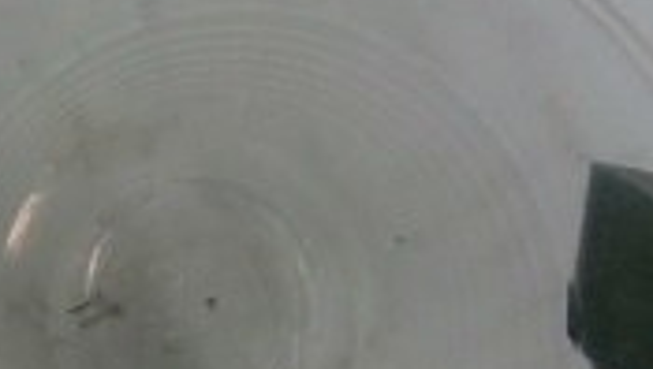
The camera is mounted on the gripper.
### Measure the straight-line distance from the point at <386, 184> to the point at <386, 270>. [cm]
Around 1.6 cm.

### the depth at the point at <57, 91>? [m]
Approximately 0.142 m.

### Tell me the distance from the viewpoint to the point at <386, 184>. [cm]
About 16.0 cm from the camera.

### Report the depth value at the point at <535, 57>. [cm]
Roughly 17.0 cm.

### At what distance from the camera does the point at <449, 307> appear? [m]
The point at <449, 307> sits about 0.160 m away.

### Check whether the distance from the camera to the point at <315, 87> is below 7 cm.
no

